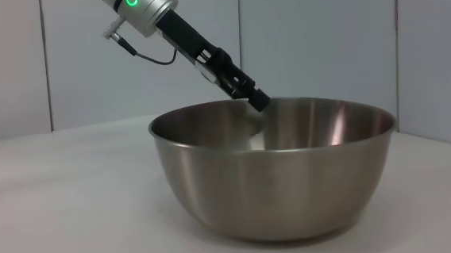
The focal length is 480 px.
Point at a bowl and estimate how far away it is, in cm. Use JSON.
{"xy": [290, 171], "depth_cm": 35.1}
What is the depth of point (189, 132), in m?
0.51
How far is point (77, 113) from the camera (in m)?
0.87
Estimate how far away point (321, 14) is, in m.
0.84
